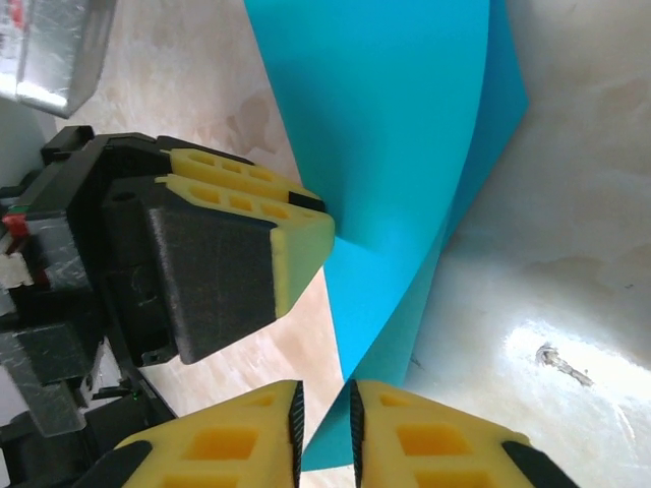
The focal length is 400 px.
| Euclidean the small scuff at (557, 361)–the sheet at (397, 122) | 0.086 m. |
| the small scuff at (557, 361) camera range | 0.109 m. |
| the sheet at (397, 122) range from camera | 0.131 m. |
